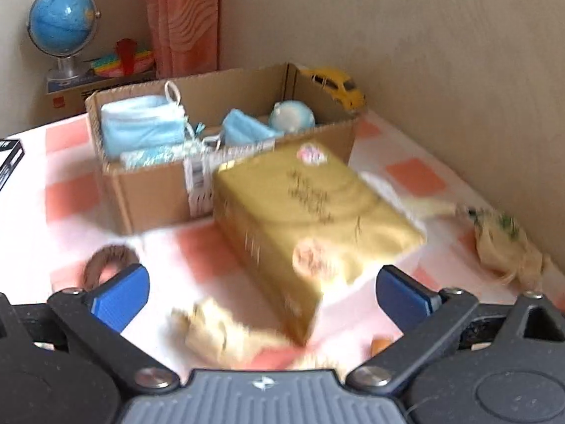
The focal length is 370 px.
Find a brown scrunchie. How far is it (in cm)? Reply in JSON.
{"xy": [119, 256], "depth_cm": 25.5}
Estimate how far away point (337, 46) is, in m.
0.521
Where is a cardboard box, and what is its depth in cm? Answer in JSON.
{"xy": [149, 198], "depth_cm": 27.2}
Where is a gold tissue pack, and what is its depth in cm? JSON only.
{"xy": [310, 229], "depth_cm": 22.6}
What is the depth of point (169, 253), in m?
0.282
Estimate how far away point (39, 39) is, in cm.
84.8
